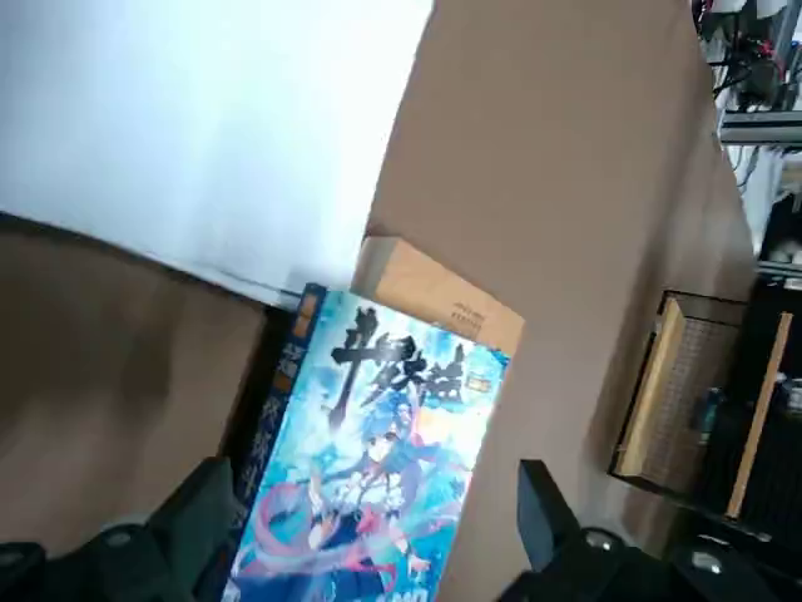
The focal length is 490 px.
How much lateral travel brings the tool tip in line with the tan book seen at 396,276?
Right by 0.3 centimetres.
Up or down, and how much, to bring the fingers in line with the tan book seen at 396,276 in the wrist camera picture?
Up by 5.4 centimetres.
Along the line the hand is pointing, how far ahead of the fingertips does the tan book seen at 396,276 lie?
10.0 centimetres.
